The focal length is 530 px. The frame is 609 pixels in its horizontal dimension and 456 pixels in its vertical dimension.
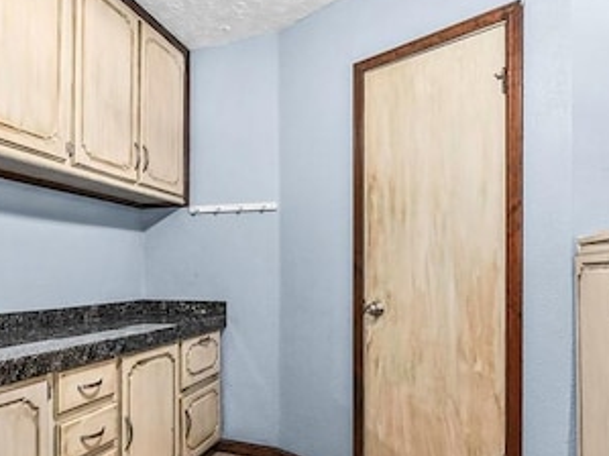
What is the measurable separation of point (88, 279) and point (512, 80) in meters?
2.11

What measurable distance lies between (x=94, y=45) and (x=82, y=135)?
413 millimetres

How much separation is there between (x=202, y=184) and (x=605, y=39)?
6.43ft

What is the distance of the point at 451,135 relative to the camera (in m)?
2.42

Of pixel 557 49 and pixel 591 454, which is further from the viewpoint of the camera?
pixel 557 49

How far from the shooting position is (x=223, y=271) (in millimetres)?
3112

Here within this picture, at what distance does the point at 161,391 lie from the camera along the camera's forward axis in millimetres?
2293

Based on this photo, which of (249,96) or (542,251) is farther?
(249,96)

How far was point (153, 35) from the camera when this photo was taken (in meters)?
2.79

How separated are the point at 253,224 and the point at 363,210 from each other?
72 centimetres

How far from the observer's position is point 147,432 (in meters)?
2.15

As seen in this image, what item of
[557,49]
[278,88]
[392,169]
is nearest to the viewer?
[557,49]

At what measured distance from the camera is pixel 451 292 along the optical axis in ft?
7.76

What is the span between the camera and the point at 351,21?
281 cm

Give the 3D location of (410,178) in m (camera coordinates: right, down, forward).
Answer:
(0.43, -0.21, 2.52)

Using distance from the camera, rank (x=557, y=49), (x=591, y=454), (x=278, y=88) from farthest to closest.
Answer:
(x=278, y=88) → (x=557, y=49) → (x=591, y=454)

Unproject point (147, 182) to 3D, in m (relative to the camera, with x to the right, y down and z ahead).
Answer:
(-0.82, -0.23, 2.66)

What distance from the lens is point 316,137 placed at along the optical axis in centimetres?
292

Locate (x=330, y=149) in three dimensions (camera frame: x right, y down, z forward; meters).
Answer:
(0.10, -0.39, 2.85)

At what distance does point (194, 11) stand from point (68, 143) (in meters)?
1.14

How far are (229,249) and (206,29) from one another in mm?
1232

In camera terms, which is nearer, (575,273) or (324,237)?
(575,273)

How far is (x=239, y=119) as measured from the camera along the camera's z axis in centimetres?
317
